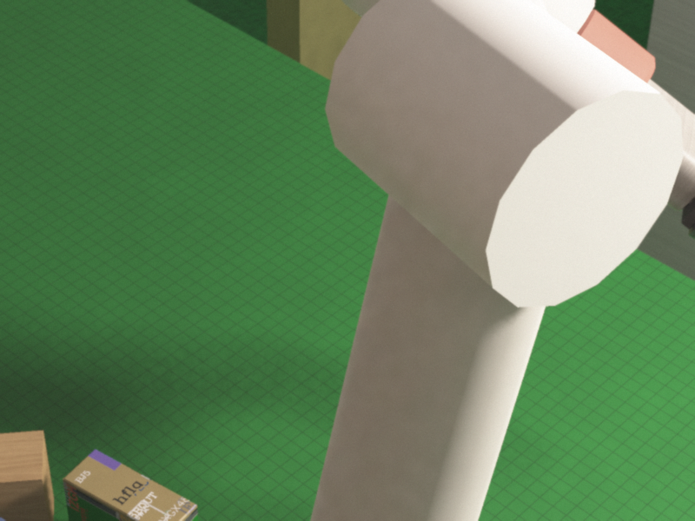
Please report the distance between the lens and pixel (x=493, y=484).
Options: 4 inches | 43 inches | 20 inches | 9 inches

43 inches

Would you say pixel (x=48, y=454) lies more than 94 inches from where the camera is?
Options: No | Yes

No

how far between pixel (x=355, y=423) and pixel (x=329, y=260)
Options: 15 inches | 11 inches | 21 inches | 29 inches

21 inches

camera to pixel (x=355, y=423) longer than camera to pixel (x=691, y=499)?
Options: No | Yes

No

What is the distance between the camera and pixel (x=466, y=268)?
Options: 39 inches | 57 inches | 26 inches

26 inches

